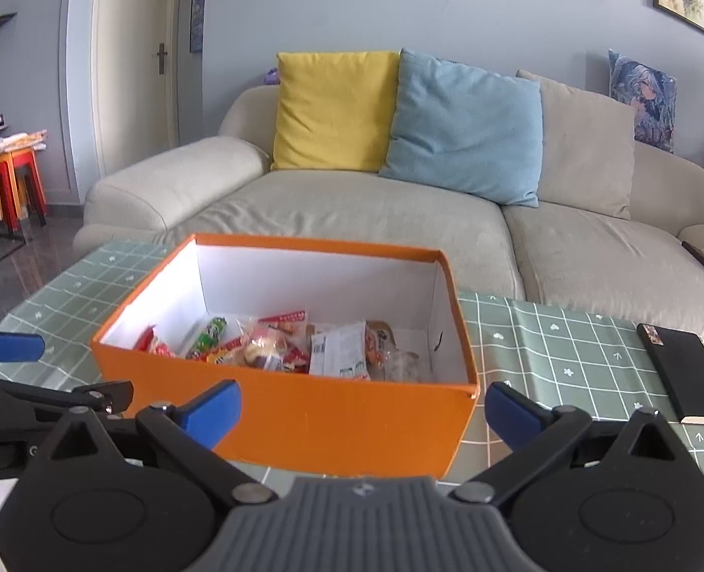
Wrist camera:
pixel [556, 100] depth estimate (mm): 929
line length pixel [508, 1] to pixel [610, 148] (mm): 668
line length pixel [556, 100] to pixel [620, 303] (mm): 717
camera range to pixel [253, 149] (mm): 1200
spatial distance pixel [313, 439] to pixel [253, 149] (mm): 1140
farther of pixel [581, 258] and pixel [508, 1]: pixel [508, 1]
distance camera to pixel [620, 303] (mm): 555
